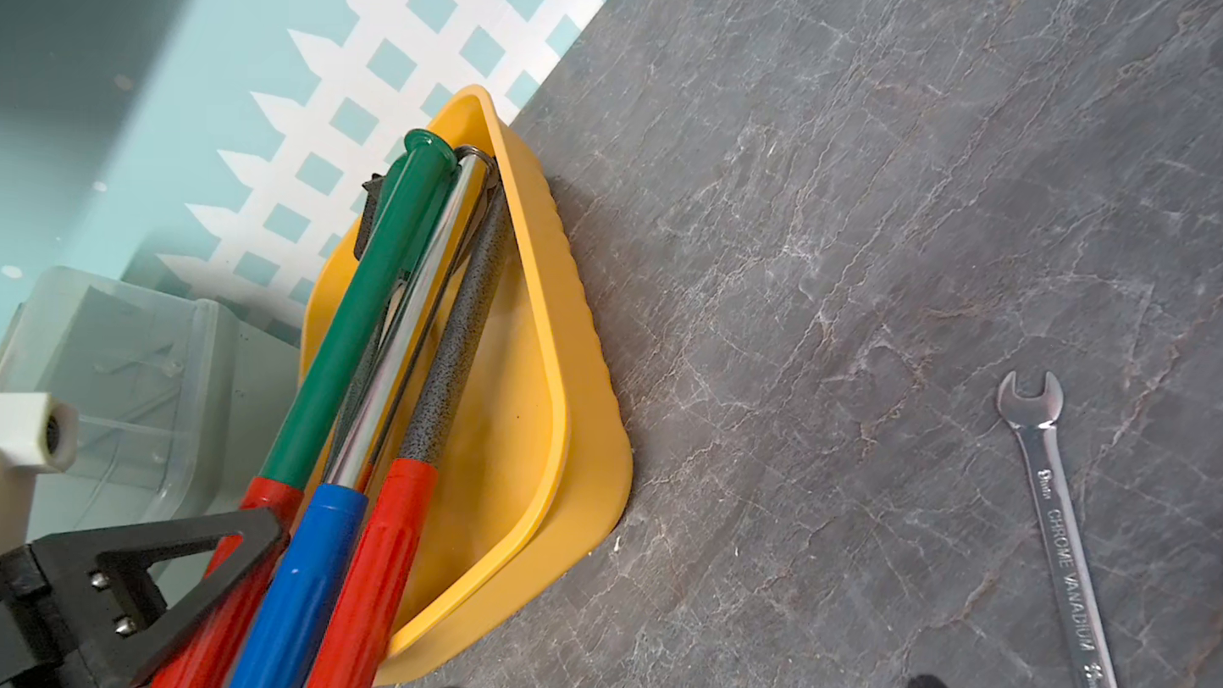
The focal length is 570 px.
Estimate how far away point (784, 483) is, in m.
0.256
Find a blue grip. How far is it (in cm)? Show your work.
Position in the image: (285, 637)
Edges: (260, 608), (322, 633)
Size in the image = sqrt((322 - 260)^2 + (633 - 608)^2) = 67 px
Actual size ≈ 2.9 cm
Distance from the camera = focal length * actual size / size in the image = 570 * 2.9 / 67 = 24.7 cm
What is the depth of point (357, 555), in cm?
27.6
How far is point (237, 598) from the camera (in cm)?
27.0
